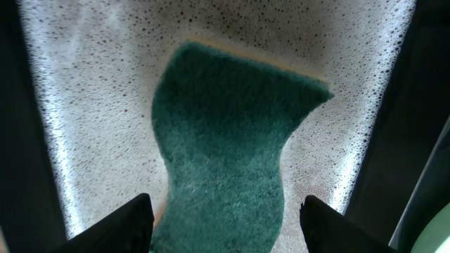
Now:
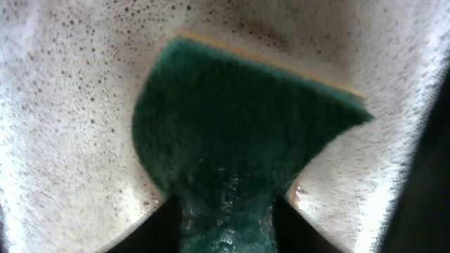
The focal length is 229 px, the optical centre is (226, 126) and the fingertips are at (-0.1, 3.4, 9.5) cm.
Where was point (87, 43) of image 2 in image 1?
[117, 55]
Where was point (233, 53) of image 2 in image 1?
[228, 52]
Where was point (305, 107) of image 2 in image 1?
[282, 90]
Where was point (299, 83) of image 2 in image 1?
[277, 73]
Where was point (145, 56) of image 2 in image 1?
[161, 59]
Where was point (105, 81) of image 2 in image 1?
[134, 81]
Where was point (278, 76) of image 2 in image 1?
[261, 68]
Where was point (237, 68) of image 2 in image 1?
[230, 63]
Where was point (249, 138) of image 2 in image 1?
[240, 115]
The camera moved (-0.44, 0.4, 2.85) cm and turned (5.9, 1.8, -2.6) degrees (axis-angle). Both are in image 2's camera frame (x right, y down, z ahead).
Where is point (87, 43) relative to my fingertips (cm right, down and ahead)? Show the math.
Match in image 1: (117, 55)
Lens distortion: small
Corrected for the turn = (117, 55) rotated by (-5.9, -1.8, 2.6) degrees = (114, 74)
Disparity in y = 74 − 43 = 31 px
Pixels from centre = 74 − 126 = -52 px
Depth = (focal length × move down − pixels from centre × move ahead) ÷ disparity = (229 × 0.4 − (-52) × 2.85) ÷ 31 = (91.6 − (-148.2)) ÷ 31 = 239.8 ÷ 31 = 7.7 cm
Right of the camera = (x − centre x) × depth ÷ focal length = (87 − 226) × 7.7 ÷ 229 = -4.7 cm
Down from the camera = (y − centre y) × depth ÷ focal length = (43 − 126) × 7.7 ÷ 229 = -2.8 cm
From the fingertips = (right, down, depth) − fingertips = (-4.7, -2.8, 7.7) − (-0.1, 3.4, 9.5) = (-4.6, -6.2, -1.8) cm
Between the fingers? no
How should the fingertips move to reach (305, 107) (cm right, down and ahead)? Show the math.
Match in image 1: (282, 90)
Lens distortion: small
Corrected for the turn = (282, 90) rotated by (-5.9, -1.8, 2.6) degrees = (275, 116)
Disparity in x = 275 − 305 = -30 px
Pixels from centre = 275 − 226 = 49 px
Depth = (focal length × move right − pixels from centre × move ahead) ÷ disparity = (229 × (-0.44) − 49 × 2.85) ÷ (-30) = (-100.76 − 139.65) ÷ (-30) = -240.41 ÷ (-30) = 8.0 cm
Right of the camera = (x − centre x) × depth ÷ focal length = (305 − 226) × 8.0 ÷ 229 = 2.8 cm
Down from the camera = (y − centre y) × depth ÷ focal length = (107 − 126) × 8.0 ÷ 229 = -0.7 cm
From the fingertips = (right, down, depth) − fingertips = (2.8, -0.7, 8.0) − (-0.1, 3.4, 9.5) = (2.9, -4.1, -1.5) cm
Between the fingers? no
